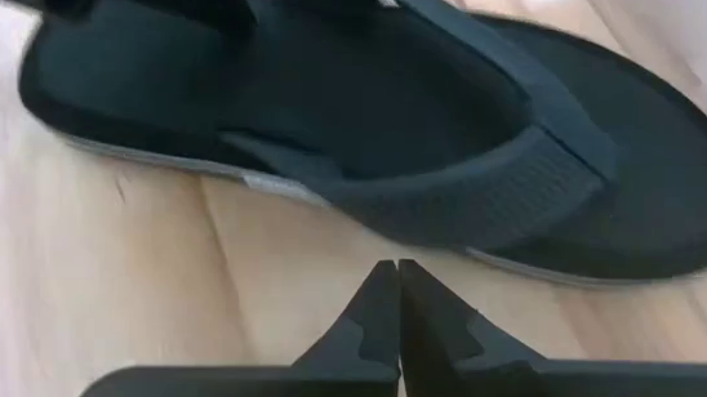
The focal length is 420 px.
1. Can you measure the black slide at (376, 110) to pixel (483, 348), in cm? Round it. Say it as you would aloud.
twelve centimetres
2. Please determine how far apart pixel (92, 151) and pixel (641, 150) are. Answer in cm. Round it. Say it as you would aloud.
twenty-three centimetres
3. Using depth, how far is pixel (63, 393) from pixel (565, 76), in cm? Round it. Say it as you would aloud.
twenty-three centimetres
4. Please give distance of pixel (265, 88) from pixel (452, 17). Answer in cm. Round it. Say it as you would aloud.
eight centimetres
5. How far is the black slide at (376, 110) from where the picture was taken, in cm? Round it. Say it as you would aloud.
seventeen centimetres
